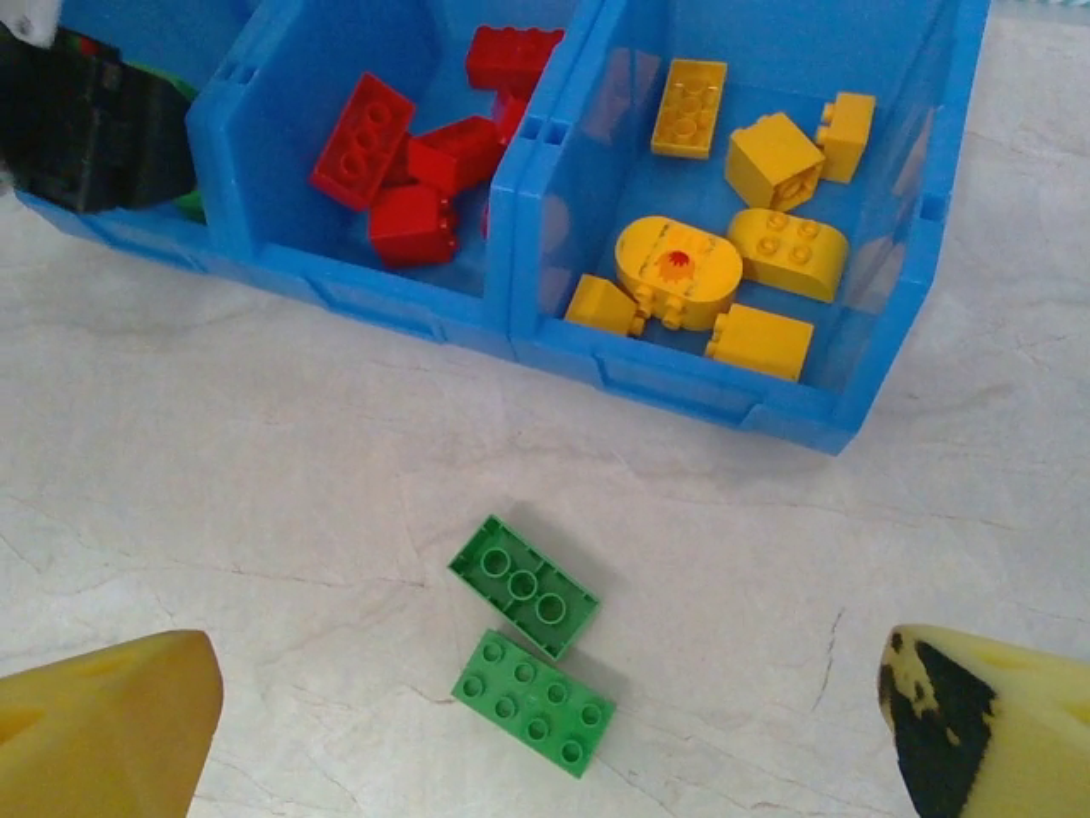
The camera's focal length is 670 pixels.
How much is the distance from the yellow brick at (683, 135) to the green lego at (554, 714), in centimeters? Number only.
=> 30.6
